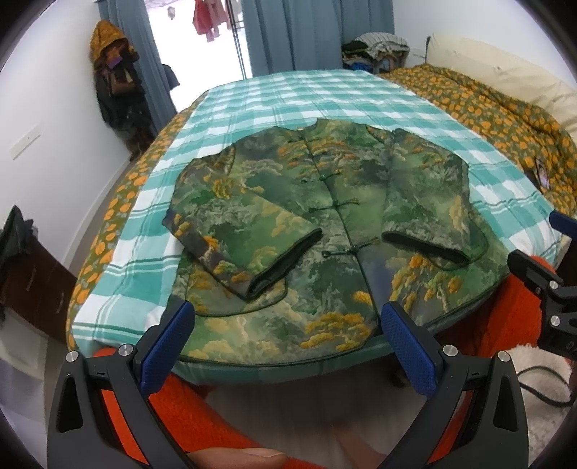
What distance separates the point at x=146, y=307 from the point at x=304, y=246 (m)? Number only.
0.253
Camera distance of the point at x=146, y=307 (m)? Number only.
0.284
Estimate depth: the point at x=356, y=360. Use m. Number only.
0.223
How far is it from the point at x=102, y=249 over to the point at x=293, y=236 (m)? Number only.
0.447
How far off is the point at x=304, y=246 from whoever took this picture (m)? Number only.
0.288
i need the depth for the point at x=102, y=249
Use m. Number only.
0.394
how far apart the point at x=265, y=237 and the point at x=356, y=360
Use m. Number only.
0.191
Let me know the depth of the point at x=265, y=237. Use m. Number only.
0.292
